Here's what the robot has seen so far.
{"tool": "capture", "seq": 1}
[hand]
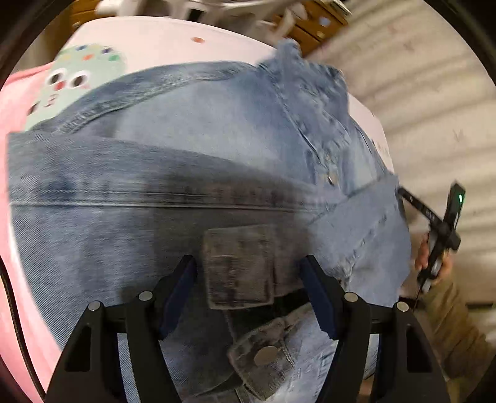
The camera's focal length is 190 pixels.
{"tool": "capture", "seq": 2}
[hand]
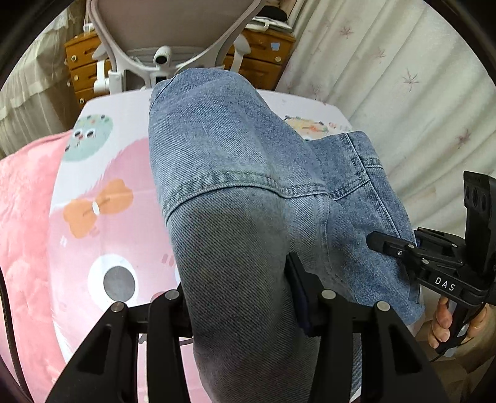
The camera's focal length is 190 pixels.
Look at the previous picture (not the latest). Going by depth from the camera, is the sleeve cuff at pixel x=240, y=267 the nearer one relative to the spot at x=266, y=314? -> yes
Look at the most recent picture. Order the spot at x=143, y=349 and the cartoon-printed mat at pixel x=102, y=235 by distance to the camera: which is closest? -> the spot at x=143, y=349
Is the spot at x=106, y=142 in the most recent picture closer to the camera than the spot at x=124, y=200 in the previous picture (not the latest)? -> no
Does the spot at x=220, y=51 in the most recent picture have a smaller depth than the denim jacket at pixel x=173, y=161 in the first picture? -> no
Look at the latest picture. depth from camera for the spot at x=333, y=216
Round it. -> 15 cm
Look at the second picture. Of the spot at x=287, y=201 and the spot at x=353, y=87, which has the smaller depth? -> the spot at x=287, y=201
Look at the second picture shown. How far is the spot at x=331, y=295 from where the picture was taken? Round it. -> 7 cm
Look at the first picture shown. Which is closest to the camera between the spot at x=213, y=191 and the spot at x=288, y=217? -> the spot at x=213, y=191
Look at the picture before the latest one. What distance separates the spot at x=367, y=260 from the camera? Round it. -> 21 cm
